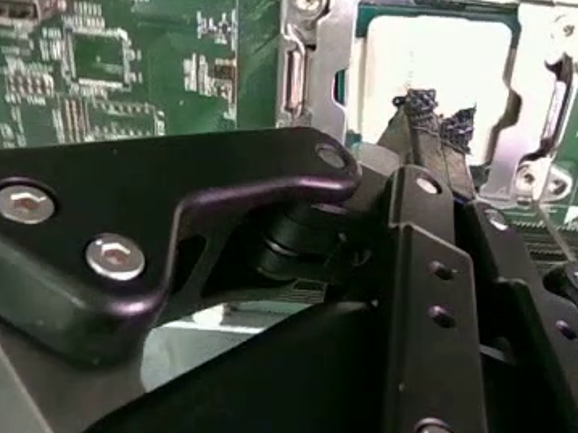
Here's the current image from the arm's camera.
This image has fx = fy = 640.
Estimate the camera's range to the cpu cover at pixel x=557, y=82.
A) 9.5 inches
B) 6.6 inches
B
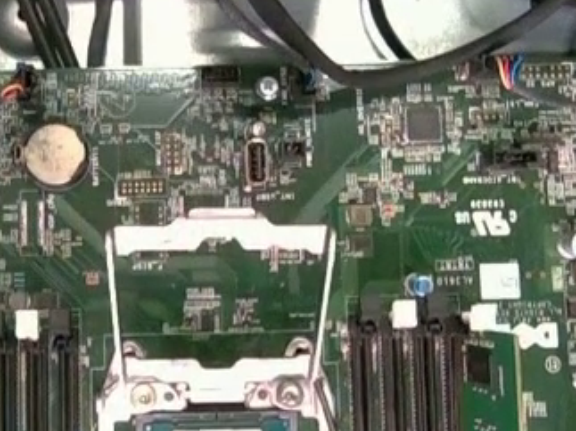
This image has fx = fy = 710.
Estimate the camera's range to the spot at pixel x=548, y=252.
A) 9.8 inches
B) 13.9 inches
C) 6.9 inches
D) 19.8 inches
A
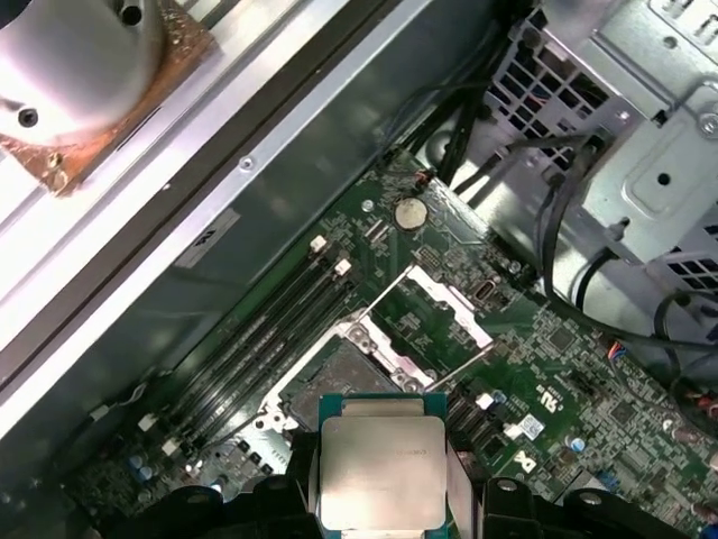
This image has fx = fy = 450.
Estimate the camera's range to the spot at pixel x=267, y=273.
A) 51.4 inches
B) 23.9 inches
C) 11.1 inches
C
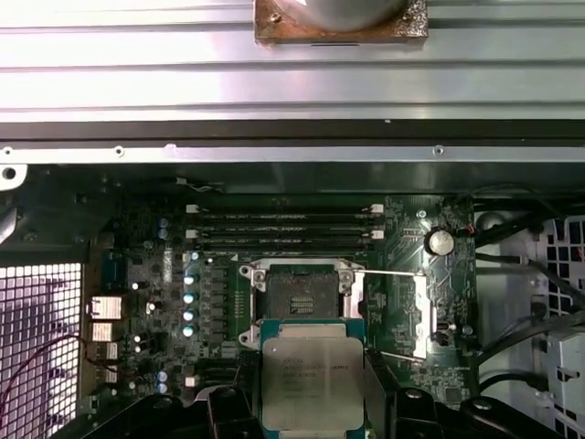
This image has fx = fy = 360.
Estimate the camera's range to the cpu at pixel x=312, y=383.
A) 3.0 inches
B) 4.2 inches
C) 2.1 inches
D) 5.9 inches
D
